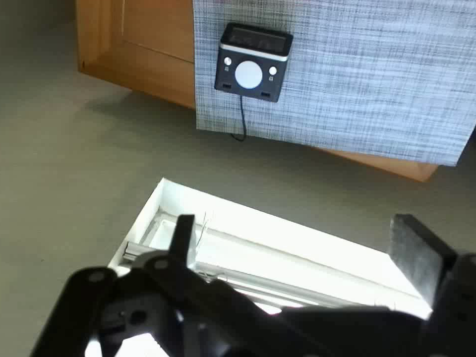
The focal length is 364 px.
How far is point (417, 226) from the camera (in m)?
0.143
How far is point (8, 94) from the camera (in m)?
0.698
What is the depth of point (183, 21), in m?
0.565
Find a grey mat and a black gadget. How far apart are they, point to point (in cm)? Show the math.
Grey mat: pixel (362, 89), depth ≈ 56.2 cm
Black gadget: pixel (253, 64), depth ≈ 51.0 cm
Difference in the image plane ≈ 17.3 cm
Depth difference = 56.2 - 51.0 = 5.2 cm
Straight-line distance = sqrt(difference in the image plane^2 + depth difference^2) = sqrt(17.3^2 + 5.2^2) = 18.1 cm
